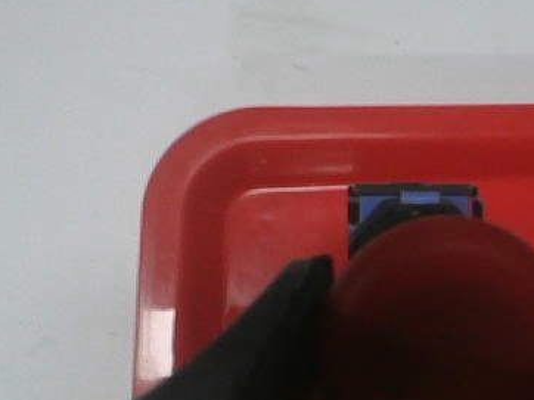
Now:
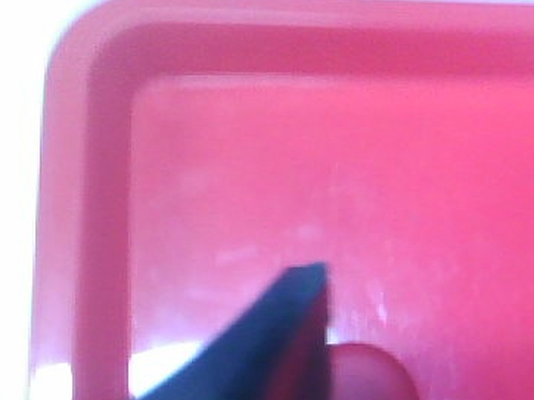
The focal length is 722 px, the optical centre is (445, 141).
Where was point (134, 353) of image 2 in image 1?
out of view
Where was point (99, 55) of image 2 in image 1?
[197, 169]
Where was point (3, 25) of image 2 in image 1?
[100, 120]
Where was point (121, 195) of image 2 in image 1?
[216, 304]
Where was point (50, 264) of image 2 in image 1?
hidden
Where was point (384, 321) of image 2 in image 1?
out of view
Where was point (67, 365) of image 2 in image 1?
out of view
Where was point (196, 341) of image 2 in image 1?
out of view
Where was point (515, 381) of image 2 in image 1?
out of view
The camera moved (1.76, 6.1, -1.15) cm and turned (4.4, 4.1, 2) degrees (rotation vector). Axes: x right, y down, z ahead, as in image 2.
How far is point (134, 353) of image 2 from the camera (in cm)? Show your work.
In image 1: out of view, so can't triangulate
Depth by eye ≈ 24.7 cm
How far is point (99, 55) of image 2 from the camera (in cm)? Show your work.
In image 1: (197, 169)
Lens distortion: small
Corrected for the turn = (197, 169) rotated by (-4.4, -4.1, -2) degrees = (138, 236)
Shift in y = 236 - 55 = 181 px
Pixels from centre = 236 - 141 = 95 px
Depth = (focal length × move down - pixels from centre × move ahead) / shift = (722 × 6.1 - 95 × (-1.15)) / 181 = (4404.2 - (-109.25)) / 181 = 4513.45 / 181 = 24.9 cm
